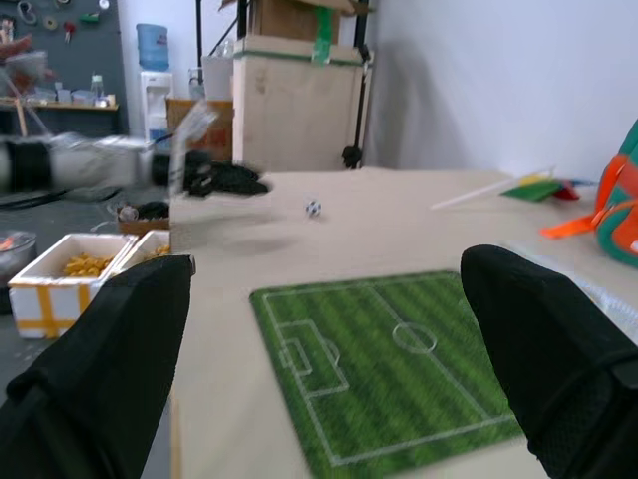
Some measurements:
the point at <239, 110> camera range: 1140 mm
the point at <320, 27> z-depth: 1098 mm
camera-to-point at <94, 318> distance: 67 mm
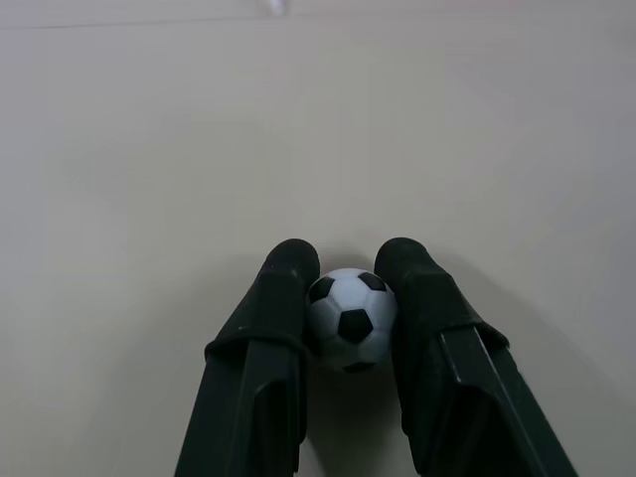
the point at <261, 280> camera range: 73 mm
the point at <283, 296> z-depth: 68 mm
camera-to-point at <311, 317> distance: 78 mm
